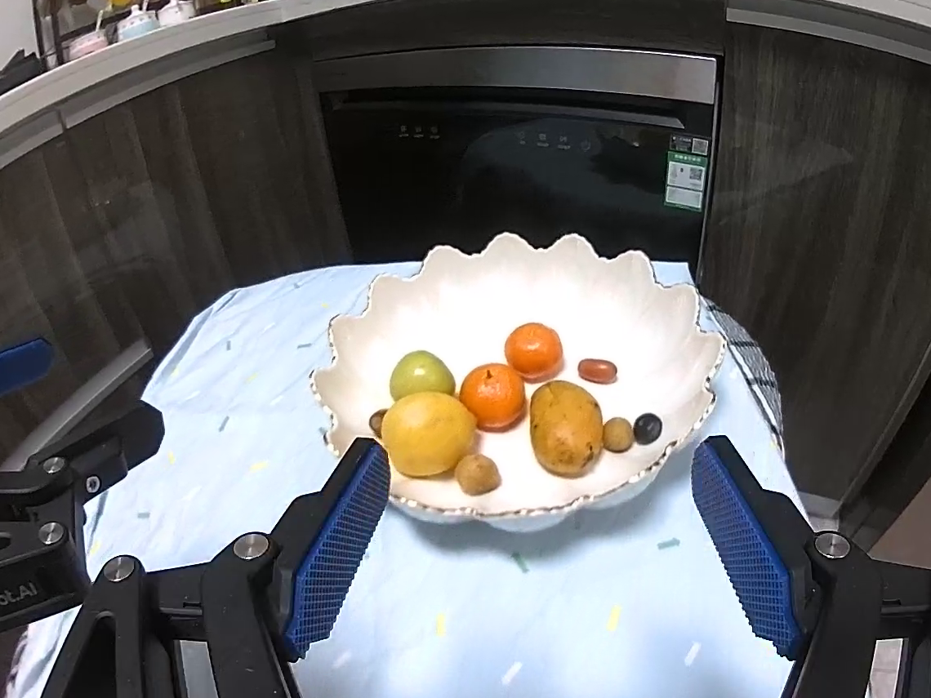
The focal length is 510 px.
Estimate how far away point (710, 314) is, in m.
0.46
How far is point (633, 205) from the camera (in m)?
0.58
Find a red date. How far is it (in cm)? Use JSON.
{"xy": [599, 371], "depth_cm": 38.1}
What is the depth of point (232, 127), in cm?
60.4
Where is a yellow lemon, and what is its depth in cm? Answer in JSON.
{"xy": [429, 434], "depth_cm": 29.4}
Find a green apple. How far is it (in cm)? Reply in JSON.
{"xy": [420, 375], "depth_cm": 34.2}
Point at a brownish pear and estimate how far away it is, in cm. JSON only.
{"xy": [567, 429], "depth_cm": 30.7}
